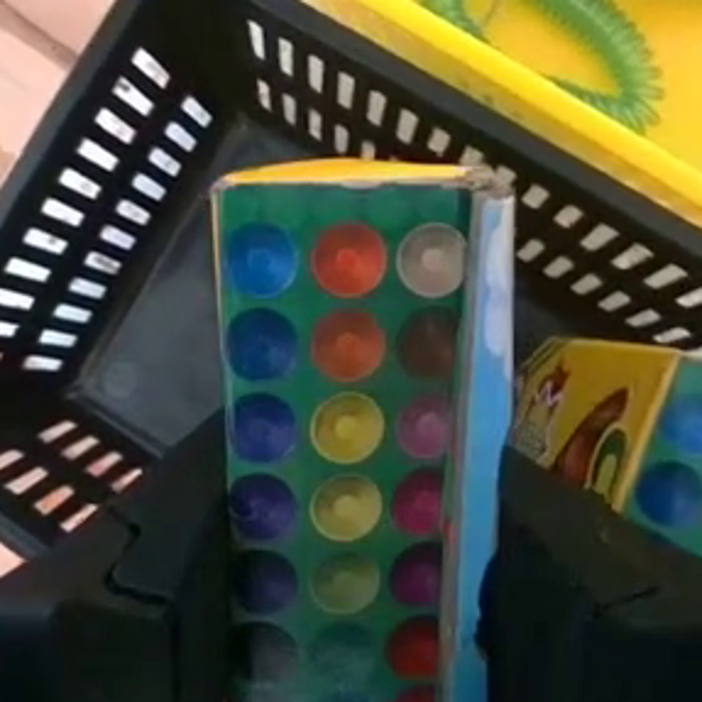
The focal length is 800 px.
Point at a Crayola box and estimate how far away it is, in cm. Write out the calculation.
Location: (363, 245)
Endpoints: (228, 448), (502, 448)
Apparent span = 502 − 228 = 274 px
Actual span ≈ 2.7 cm
Distance = focal length × actual span / apparent span = 800 × 2.7 / 274 = 7.9 cm
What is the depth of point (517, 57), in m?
0.182
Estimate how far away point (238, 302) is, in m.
0.079
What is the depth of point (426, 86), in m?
0.138
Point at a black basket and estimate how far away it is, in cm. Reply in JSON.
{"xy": [52, 382], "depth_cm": 19.1}
